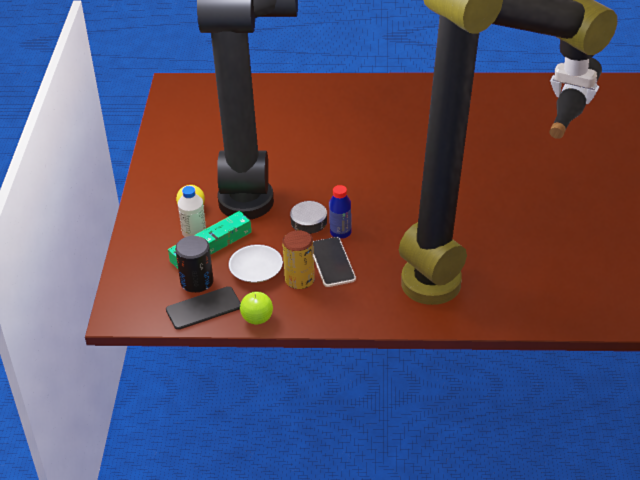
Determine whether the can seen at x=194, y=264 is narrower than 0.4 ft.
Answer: yes
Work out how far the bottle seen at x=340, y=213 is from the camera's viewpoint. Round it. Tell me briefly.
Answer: The bottle seen at x=340, y=213 sits 9 ft from the camera.
